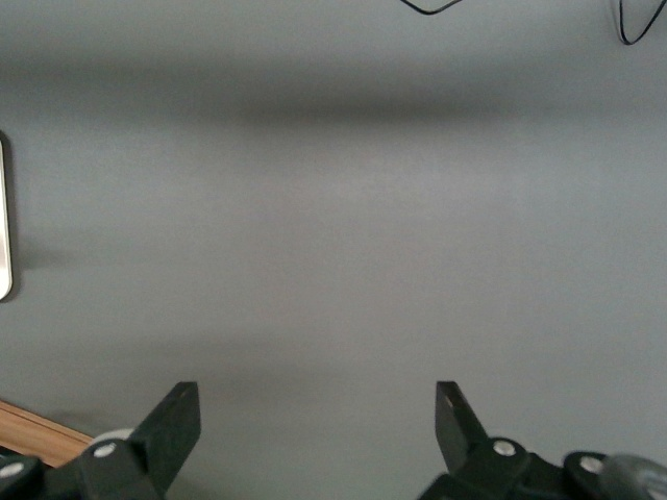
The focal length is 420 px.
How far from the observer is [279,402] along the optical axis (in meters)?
0.628

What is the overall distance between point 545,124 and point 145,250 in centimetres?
59.1

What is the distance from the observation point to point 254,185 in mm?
583

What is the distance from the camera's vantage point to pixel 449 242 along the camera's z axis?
599mm

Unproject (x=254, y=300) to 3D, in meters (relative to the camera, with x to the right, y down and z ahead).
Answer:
(-0.124, 0.078, 0.605)

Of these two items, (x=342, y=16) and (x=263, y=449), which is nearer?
(x=342, y=16)

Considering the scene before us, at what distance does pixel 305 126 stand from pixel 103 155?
0.922ft

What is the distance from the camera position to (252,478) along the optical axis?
0.651 metres

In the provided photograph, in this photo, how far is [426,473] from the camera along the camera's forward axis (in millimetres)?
675

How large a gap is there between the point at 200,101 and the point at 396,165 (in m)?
0.283

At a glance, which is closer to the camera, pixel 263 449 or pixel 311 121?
pixel 311 121

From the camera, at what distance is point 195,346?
613 mm

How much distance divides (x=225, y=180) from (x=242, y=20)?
0.699 feet

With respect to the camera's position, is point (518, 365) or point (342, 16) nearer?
point (342, 16)

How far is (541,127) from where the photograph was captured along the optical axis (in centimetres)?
58.0

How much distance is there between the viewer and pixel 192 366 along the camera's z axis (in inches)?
24.40

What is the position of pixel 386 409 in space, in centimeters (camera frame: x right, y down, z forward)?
(7.1, 25.0, 63.5)

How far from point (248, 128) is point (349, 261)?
0.234 m

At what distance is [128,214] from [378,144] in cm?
36.5

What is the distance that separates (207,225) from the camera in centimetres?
58.9

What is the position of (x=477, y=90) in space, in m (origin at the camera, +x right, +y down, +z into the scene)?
(0.190, -0.216, 0.571)
